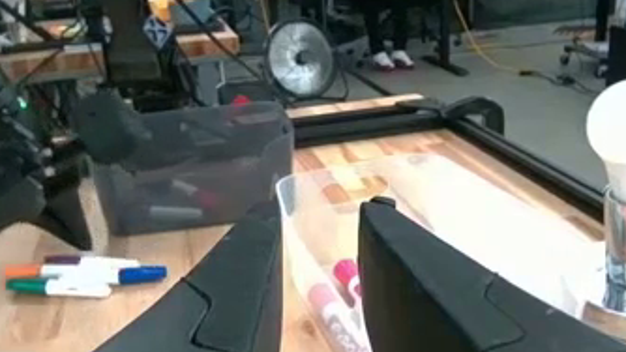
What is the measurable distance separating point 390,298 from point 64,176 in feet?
1.401

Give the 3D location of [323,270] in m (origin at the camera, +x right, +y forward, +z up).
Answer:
(0.007, 0.493, -0.074)

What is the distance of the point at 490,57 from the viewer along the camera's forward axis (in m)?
4.728

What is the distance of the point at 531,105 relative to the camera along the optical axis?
3511 mm

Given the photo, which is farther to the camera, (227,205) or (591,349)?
(227,205)

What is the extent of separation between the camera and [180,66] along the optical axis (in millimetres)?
694

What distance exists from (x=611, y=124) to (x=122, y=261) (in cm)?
37.6

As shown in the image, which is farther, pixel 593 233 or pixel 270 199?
pixel 270 199

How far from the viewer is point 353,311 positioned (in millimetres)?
416

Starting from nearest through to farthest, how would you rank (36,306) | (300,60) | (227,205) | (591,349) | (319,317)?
1. (591,349)
2. (319,317)
3. (36,306)
4. (227,205)
5. (300,60)

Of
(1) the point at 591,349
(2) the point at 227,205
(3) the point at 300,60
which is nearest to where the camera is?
(1) the point at 591,349

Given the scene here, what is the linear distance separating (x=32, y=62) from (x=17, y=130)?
1311mm

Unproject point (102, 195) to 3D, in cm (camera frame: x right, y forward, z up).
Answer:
(-19.1, 54.2, -1.7)

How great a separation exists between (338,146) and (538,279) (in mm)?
354

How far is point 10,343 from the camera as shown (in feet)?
1.389

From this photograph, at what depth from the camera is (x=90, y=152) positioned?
17.53 inches

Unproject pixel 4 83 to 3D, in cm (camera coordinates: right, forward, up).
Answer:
(-22.1, 41.9, 6.6)

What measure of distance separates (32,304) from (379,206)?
440 mm

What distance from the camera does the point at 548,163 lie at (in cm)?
64.5

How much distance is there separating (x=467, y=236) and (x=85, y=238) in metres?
0.322

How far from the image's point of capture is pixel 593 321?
1.343 feet

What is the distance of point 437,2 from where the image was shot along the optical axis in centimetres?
406.4

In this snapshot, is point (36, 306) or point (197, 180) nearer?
point (36, 306)
